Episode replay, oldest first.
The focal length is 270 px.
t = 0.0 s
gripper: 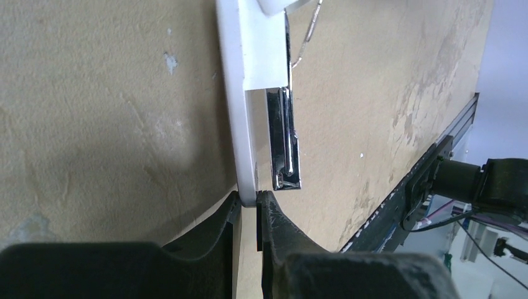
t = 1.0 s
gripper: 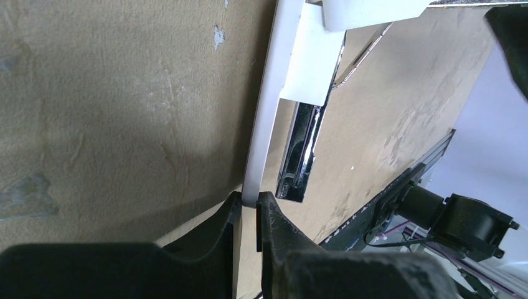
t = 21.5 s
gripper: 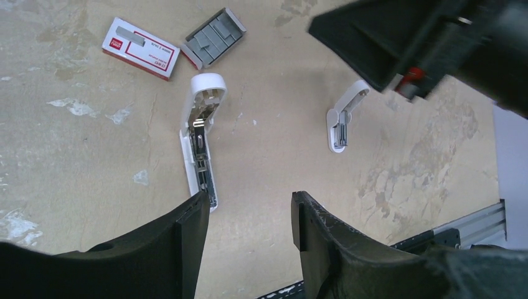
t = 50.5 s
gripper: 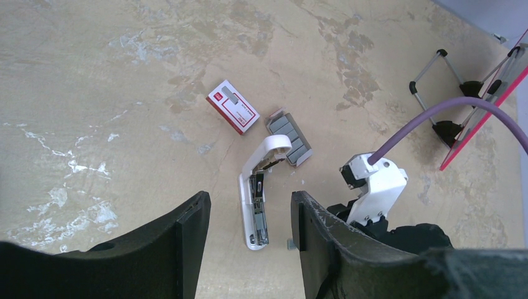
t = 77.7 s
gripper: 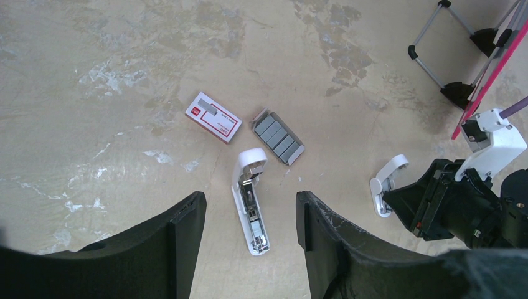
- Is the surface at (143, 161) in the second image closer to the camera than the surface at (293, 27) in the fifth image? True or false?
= True
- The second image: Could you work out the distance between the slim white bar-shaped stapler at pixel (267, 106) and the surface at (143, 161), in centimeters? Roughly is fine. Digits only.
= 5
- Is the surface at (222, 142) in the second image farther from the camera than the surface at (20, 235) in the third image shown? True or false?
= False
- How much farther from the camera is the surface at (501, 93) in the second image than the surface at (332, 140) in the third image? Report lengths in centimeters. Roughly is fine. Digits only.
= 17
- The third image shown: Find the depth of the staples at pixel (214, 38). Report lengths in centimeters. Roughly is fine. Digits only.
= 32
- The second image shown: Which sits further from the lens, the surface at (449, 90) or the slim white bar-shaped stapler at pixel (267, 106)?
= surface at (449, 90)
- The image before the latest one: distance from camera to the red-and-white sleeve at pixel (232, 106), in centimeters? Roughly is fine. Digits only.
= 36
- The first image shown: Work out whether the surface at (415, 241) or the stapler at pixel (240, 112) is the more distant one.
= surface at (415, 241)
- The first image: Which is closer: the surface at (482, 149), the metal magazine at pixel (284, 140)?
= metal magazine at pixel (284, 140)
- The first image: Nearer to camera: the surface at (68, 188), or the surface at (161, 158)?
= surface at (68, 188)
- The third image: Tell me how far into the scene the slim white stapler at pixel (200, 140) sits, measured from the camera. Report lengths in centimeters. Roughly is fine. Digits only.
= 28
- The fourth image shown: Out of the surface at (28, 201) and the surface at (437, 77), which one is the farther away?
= surface at (437, 77)
